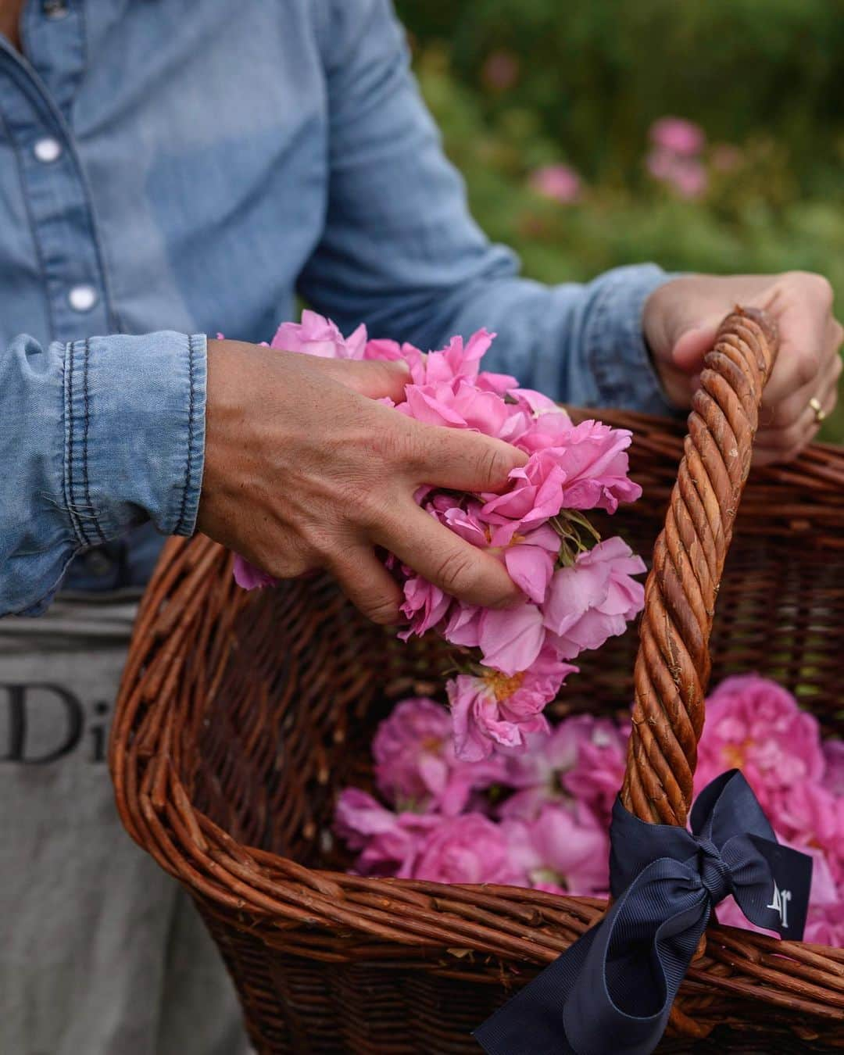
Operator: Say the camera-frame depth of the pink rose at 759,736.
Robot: 870 mm
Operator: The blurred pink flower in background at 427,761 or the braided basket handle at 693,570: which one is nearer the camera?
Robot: the braided basket handle
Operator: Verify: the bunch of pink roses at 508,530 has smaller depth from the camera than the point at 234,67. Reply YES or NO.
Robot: YES
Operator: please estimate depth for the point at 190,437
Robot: 620 mm
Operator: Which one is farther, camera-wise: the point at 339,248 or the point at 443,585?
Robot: the point at 339,248
